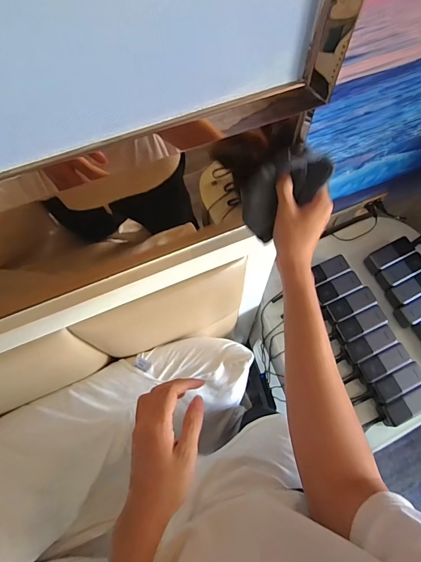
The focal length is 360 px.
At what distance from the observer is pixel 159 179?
0.850 m

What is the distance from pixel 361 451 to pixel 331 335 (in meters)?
0.567

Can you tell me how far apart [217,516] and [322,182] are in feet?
1.273

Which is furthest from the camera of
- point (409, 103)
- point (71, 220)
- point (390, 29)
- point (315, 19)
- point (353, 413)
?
point (71, 220)

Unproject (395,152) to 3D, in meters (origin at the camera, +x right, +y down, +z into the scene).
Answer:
(0.421, -0.293, 0.791)

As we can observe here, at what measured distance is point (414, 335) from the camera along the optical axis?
0.909 m

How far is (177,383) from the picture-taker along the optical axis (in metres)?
0.401

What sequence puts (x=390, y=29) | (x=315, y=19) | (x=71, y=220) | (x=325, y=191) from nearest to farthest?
(x=315, y=19), (x=325, y=191), (x=390, y=29), (x=71, y=220)

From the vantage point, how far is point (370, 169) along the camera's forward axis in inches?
32.13

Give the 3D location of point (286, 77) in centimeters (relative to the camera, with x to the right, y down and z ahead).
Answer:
(6.5, -17.2, 29.9)

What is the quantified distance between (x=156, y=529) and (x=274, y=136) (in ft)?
1.377

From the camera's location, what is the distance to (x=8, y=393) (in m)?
0.745

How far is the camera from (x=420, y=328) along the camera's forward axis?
883 mm

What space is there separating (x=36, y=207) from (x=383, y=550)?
108.9 centimetres

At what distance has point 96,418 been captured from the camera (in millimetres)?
726

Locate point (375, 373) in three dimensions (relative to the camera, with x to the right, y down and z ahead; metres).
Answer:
(0.393, 0.221, 0.835)

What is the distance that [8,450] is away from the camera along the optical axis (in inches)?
27.92

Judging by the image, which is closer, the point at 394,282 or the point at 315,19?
the point at 315,19

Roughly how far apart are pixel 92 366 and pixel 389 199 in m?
1.005

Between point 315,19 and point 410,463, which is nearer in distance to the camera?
point 315,19

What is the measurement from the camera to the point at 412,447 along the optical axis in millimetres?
1263

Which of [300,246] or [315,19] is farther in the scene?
[300,246]

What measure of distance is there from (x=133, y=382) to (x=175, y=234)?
1.109ft
